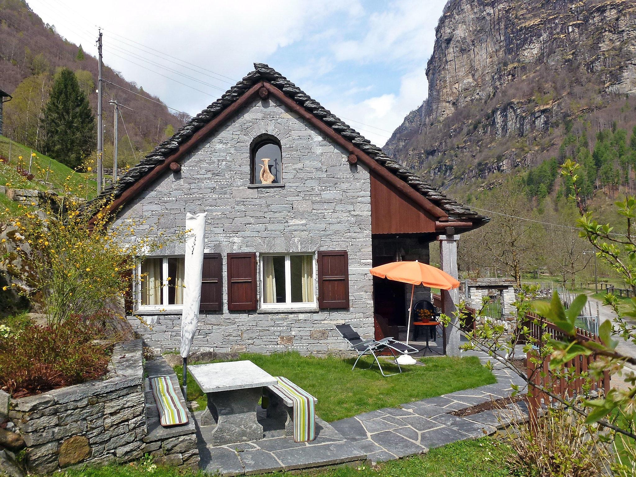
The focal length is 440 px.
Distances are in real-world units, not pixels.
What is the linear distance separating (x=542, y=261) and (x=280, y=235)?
27.2 m

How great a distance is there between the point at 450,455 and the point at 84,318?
4.93m

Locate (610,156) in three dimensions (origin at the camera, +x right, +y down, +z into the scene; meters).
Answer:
(39.70, -11.07, 59.62)

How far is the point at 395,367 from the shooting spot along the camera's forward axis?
8672 millimetres

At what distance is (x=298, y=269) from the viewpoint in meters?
9.92

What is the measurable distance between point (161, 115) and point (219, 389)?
1951 inches

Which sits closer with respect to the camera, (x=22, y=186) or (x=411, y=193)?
(x=22, y=186)

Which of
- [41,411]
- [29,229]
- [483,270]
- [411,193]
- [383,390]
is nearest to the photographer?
[41,411]

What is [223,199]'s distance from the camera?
9.73 m

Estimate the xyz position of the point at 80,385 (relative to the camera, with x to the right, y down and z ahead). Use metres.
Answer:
(-2.20, 1.37, 4.08)

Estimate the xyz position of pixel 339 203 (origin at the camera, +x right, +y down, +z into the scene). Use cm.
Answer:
(48, -77, 977)

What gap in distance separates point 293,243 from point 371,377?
3.33m

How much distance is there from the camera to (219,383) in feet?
16.4

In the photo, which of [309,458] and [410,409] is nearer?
[309,458]

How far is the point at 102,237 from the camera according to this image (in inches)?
239

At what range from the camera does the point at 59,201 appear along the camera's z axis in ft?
20.3

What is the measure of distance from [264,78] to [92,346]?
23.0 ft

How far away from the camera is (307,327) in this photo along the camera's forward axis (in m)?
9.58

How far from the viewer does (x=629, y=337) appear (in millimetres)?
2037

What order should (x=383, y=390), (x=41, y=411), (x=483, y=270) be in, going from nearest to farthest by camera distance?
(x=41, y=411) → (x=383, y=390) → (x=483, y=270)

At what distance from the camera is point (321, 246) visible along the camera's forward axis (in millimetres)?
9688

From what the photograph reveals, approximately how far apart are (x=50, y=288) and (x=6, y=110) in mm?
34701

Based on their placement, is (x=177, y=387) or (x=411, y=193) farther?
(x=411, y=193)
